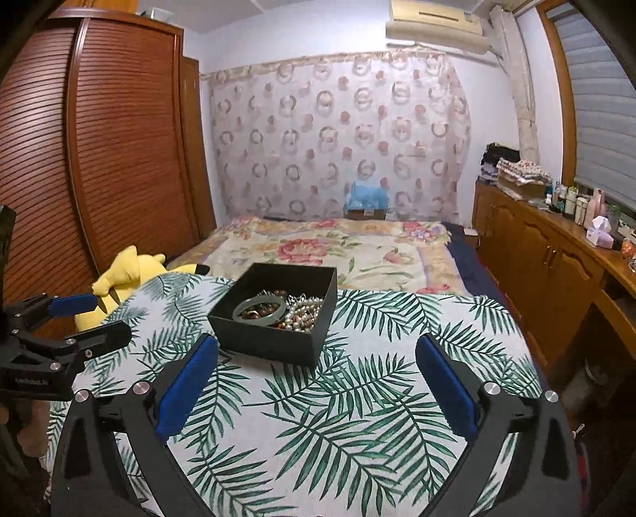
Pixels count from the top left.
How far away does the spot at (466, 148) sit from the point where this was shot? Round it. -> Around 1.6 m.
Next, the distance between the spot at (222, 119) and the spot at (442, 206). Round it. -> Around 2.2 m.
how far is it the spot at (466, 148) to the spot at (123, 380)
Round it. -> Around 2.4 m.
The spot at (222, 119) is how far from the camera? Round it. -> Around 1.9 m.
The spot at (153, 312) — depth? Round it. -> Around 0.4 m.
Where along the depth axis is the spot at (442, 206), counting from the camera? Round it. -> Around 1.9 m.
